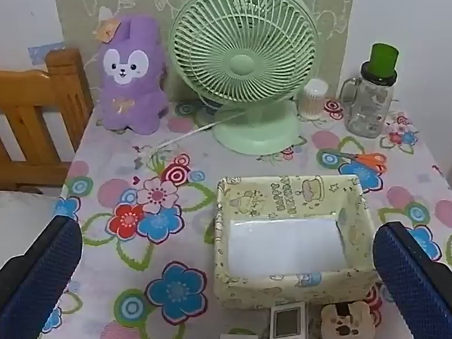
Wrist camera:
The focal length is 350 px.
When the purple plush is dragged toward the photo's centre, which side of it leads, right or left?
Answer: Right.
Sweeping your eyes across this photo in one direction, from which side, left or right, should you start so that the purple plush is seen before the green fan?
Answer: Left.
